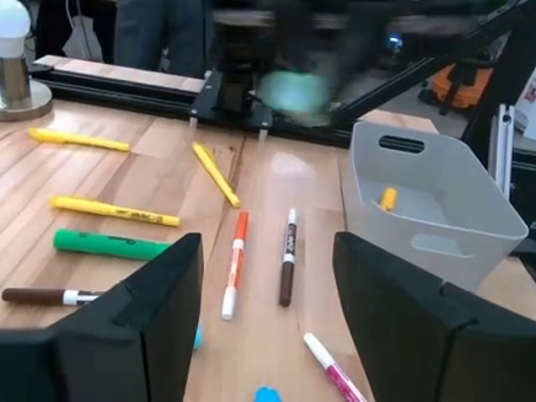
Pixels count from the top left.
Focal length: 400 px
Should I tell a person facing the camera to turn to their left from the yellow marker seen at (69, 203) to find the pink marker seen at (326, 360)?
Yes
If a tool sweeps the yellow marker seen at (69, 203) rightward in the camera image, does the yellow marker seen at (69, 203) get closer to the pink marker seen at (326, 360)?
Yes
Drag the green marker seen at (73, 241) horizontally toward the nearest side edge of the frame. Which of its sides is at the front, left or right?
Left
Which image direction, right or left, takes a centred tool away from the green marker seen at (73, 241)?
Right
